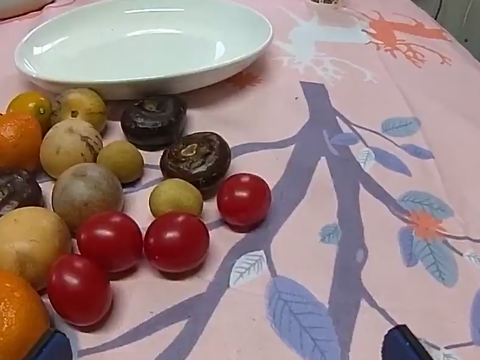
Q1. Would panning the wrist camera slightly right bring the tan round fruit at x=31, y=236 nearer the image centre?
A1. no

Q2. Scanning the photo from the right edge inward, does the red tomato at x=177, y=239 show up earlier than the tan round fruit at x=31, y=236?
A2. yes

